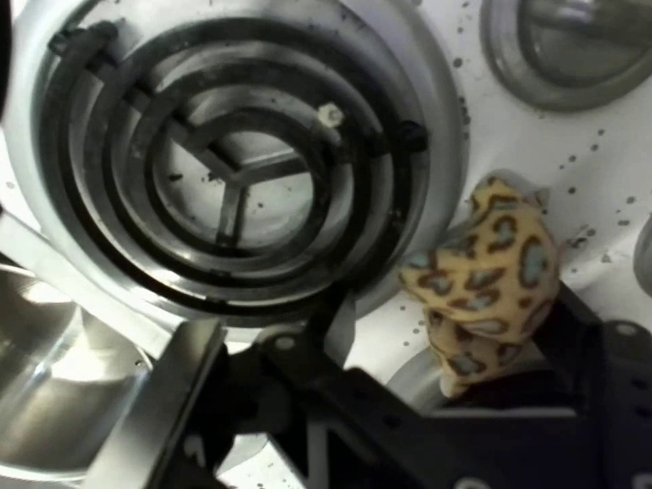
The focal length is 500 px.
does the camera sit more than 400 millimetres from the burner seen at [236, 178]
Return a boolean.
False
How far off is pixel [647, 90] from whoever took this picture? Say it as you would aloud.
One hundred forty-three millimetres
